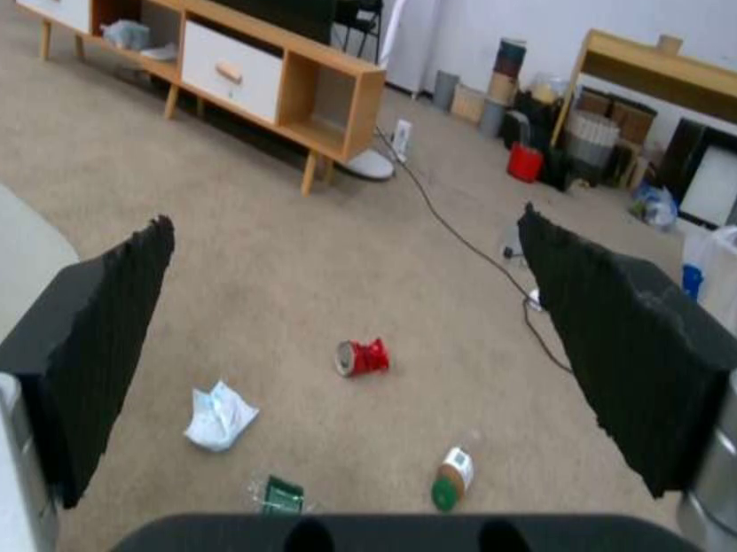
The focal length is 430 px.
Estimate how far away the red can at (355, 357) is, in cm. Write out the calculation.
True size ≈ 11.9 cm
Edge pixels: (336, 360), (389, 354)
Size in the image = √((389 - 336)² + (360 - 354)²) = 53 px
Depth = focal length × true size / size in the image = 430 × 11.9 / 53 = 96.5 cm
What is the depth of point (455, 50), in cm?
424.8
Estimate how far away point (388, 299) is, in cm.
122.8
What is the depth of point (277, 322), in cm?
101.4
